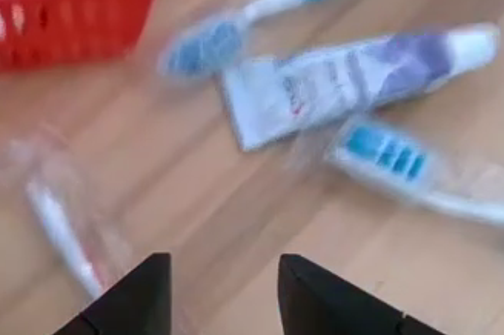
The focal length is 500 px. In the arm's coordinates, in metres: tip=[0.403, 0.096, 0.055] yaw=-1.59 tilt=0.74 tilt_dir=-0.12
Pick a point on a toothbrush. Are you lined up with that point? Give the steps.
Toothbrush: at (206, 45)
Going straight down, the gripper lands at: (197, 319)
Error right in the picture ~ 0.003 m
Error up in the picture ~ 0.097 m
Picture right, in the arm's axes = (cos(yaw), sin(yaw)) = (cos(-1.59), sin(-1.59)) = (-0.019, -1.000)
Picture up, in the arm's axes = (-sin(yaw), cos(yaw)) = (1.000, -0.019)
Move = error right * picture right + error up * picture up = 0.003 * (-0.019, -1.000) + 0.097 * (1.000, -0.019) = (0.097, -0.005) m
New position = tip + move = (0.403, 0.096) + (0.097, -0.005) = (0.500, 0.091) m
Length of the move = sqrt(0.097**2 + (-0.005)**2) = 0.097 m
Lined up (within 0.02 m)? 0.097 >= 0.02, so no
